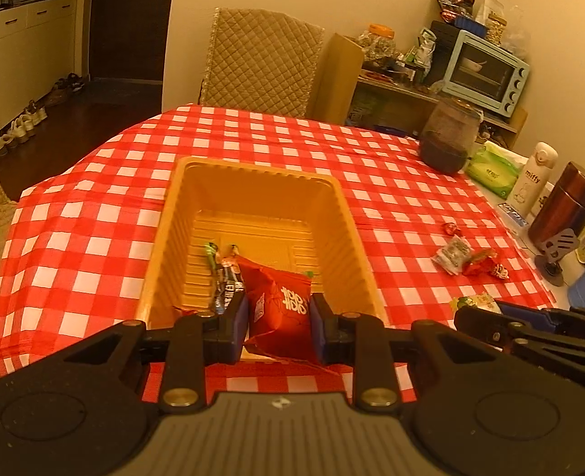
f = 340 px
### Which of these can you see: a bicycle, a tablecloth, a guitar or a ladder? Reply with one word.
Tablecloth

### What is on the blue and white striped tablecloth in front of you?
The tablecloth is actually red and white checked, and an open box or tray with a few small items is on it.

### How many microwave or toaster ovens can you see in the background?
Just one

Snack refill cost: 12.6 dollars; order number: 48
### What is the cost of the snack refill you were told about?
12.6 dollars

### how far apart the red packet at (280, 316) and the point at (492, 270)
48 centimeters

